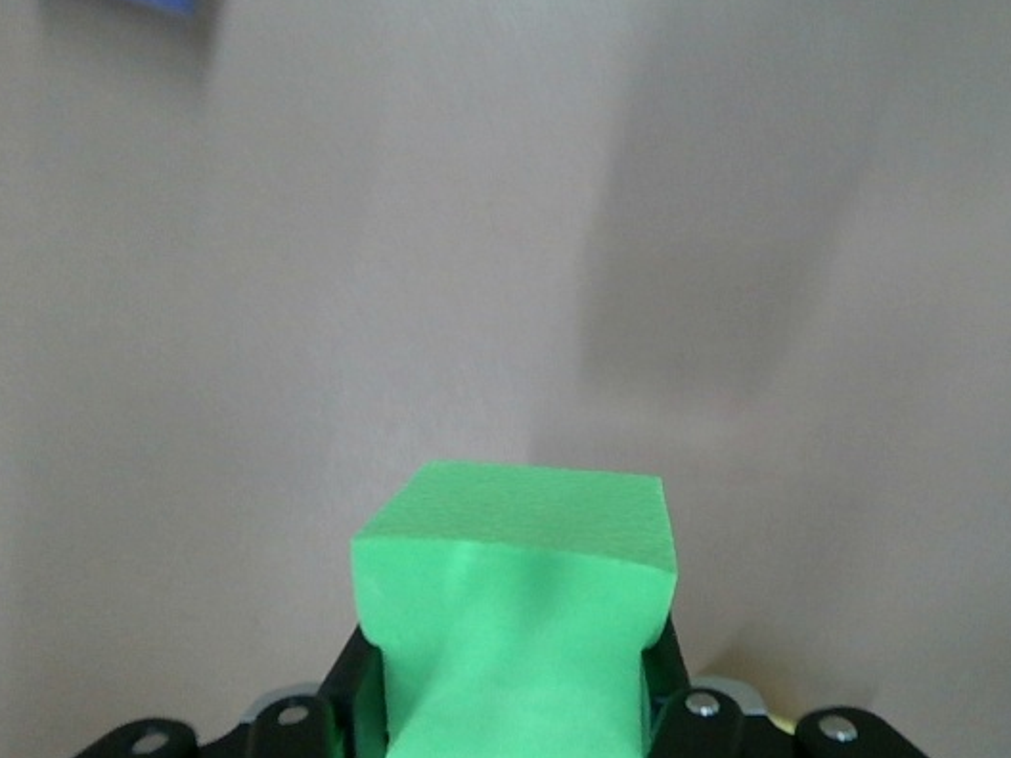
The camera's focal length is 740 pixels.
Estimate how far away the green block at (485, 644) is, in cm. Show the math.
Physical span: about 5.0 cm
Endpoints: (375, 644), (647, 646)
Span in the image = sqrt((647 - 375)^2 + (646 - 644)^2) = 272 px
Depth = focal length * physical span / span in the image = 740 * 5.0 / 272 = 13.6 cm
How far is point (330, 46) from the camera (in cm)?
24.8
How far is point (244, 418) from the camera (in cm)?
28.8
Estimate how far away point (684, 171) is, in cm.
25.0
